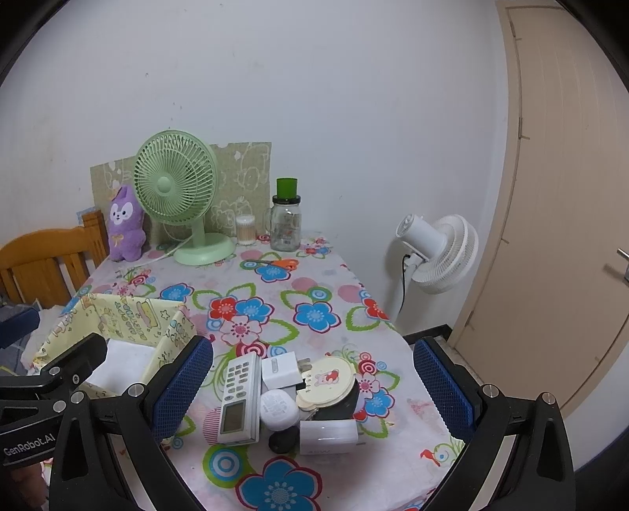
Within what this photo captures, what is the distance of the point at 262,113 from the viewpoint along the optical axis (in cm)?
56.5

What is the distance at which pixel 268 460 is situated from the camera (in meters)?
0.192

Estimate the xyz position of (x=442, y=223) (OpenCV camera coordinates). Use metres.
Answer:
(0.452, -0.159, 0.745)

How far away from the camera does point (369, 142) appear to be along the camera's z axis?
678mm

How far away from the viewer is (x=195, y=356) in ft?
0.293

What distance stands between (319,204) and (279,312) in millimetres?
437

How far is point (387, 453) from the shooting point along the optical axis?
0.659ft

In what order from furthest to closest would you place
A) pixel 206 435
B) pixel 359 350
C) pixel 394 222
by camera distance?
pixel 394 222 → pixel 359 350 → pixel 206 435

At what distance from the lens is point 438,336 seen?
1.329 metres

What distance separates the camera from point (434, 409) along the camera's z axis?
0.809ft

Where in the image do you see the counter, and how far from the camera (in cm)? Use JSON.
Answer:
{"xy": [315, 283], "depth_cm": 50.5}

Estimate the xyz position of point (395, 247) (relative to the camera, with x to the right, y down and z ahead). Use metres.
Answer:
(0.321, -0.083, 0.899)

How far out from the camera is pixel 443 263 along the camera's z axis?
2.191 feet

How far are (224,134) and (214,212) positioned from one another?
0.235m

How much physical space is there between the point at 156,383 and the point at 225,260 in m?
0.535

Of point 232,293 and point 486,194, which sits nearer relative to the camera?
point 232,293

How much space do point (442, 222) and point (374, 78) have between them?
539 mm

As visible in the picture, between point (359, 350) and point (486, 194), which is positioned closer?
point (359, 350)
